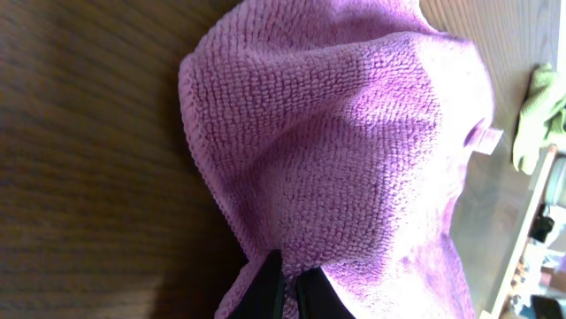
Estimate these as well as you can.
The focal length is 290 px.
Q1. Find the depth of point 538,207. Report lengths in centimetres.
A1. About 100.8 centimeters.

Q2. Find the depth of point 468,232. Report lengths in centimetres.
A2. About 38.4 centimeters.

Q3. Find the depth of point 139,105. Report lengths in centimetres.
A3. About 7.6 centimeters.

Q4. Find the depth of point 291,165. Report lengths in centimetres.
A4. About 9.5 centimeters.

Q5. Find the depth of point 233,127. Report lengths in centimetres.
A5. About 8.7 centimeters.

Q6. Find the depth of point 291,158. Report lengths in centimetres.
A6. About 9.6 centimeters.

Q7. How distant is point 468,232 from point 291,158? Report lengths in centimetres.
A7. About 39.0 centimeters.

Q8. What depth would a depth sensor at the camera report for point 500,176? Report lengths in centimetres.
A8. About 44.7 centimeters.

